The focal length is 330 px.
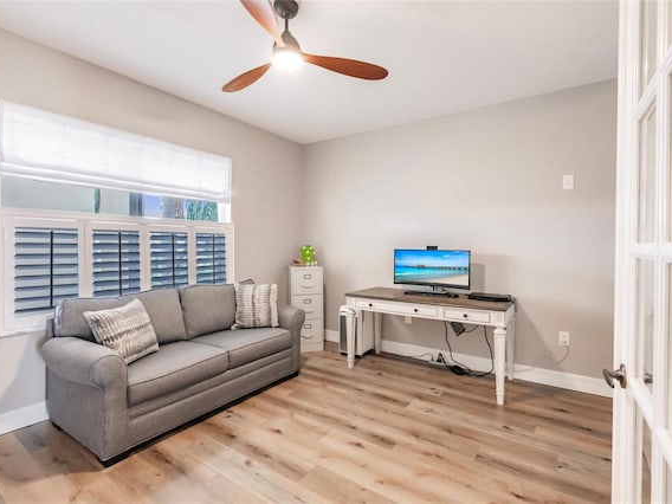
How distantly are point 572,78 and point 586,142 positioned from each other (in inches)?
20.9

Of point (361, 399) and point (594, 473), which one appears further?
point (361, 399)

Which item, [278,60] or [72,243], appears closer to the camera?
[278,60]

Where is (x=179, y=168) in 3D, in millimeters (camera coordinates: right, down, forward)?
(-1484, -793, 3200)

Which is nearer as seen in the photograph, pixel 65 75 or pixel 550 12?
pixel 550 12

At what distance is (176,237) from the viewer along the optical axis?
3.17 metres

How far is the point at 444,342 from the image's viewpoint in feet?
11.2

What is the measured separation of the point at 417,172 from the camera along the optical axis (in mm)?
3627

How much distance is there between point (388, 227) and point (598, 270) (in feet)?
6.50

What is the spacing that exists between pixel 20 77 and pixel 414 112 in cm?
314

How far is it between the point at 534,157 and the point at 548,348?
5.66 ft

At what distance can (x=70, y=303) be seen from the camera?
7.58 feet

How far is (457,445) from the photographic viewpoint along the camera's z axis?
6.71 ft

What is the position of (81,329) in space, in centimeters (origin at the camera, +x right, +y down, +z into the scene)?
(-171, 52, 228)

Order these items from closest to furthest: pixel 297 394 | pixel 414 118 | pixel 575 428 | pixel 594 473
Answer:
pixel 594 473, pixel 575 428, pixel 297 394, pixel 414 118

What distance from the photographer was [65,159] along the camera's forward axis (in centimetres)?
251

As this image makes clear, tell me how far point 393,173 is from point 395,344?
1.96 meters

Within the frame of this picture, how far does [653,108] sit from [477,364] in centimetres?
297

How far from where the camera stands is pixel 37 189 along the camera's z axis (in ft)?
7.98

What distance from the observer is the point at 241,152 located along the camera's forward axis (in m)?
3.75

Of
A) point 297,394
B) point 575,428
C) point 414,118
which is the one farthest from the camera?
point 414,118

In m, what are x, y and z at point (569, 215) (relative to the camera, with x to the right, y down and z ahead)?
(2.03, -0.31, 2.82)

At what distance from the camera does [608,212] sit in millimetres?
2660
